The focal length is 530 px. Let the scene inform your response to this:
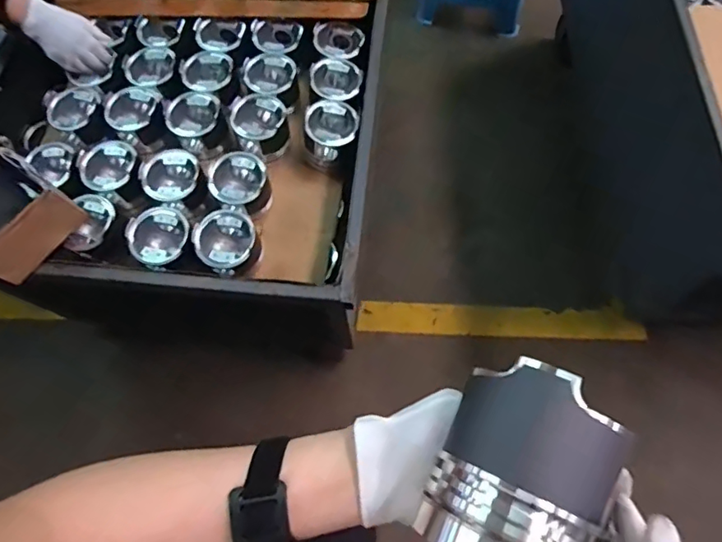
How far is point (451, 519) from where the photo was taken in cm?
30.2

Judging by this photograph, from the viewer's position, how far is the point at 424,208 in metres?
1.526

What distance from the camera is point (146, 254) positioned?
0.853 metres

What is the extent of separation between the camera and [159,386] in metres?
1.435

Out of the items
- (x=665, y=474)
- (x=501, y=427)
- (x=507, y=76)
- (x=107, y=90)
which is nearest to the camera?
(x=501, y=427)

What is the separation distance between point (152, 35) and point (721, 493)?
162.8cm

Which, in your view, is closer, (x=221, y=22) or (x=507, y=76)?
(x=221, y=22)

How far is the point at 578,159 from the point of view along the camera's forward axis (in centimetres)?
150.2

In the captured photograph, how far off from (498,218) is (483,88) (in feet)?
1.238

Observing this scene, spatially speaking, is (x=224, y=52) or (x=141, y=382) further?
(x=141, y=382)

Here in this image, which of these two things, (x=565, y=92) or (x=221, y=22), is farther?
(x=565, y=92)

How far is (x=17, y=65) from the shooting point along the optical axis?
3.215 ft

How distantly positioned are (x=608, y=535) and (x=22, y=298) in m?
1.722

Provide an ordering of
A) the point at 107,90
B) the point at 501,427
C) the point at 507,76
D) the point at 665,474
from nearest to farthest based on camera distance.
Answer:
1. the point at 501,427
2. the point at 107,90
3. the point at 665,474
4. the point at 507,76

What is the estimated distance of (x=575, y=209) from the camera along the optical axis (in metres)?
1.516

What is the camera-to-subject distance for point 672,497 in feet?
4.341

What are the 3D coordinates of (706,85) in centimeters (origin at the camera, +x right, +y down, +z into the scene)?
(59.0, -31.8, 87.8)

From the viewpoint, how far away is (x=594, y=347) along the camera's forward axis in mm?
1441

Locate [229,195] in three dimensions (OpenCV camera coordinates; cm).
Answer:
(-22.6, -13.2, 89.8)

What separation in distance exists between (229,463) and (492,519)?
17.0 centimetres

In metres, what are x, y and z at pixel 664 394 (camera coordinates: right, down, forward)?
(0.784, 0.314, 1.392)

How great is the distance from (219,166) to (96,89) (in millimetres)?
314

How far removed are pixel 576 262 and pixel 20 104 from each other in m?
1.418
